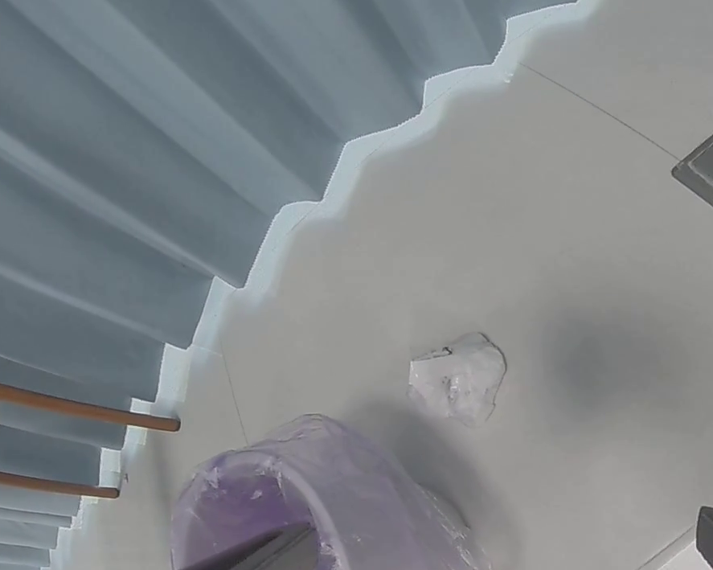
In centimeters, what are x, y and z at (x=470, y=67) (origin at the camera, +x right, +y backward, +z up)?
(18.2, -69.6, 39.8)

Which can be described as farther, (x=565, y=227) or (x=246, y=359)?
(x=246, y=359)

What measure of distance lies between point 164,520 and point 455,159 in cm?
89.5

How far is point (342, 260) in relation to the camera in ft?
2.37

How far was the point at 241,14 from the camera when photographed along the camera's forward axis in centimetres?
58.9

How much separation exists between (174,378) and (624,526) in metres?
0.90

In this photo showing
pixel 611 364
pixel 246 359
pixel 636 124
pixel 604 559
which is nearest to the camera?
pixel 604 559

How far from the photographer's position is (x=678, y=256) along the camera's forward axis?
1.245 feet

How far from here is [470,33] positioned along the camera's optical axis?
62.4 cm

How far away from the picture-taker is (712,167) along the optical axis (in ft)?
1.27

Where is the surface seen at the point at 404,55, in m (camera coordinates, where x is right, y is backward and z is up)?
(0.061, -0.675, 0.389)

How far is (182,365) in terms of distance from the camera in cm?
91.8

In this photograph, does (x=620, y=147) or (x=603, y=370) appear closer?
(x=603, y=370)

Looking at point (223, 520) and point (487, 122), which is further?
point (487, 122)

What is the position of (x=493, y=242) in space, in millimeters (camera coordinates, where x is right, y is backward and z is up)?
(184, -552, 61)

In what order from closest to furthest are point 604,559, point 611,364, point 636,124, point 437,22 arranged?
point 604,559, point 611,364, point 636,124, point 437,22

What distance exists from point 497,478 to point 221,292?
0.68m

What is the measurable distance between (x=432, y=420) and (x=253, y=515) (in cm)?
24.6

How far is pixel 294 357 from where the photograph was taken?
0.70m

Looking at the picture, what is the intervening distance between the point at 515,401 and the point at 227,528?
0.33 meters

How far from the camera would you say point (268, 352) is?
0.75 metres

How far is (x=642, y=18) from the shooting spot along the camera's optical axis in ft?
1.74

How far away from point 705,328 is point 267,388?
65.5 centimetres
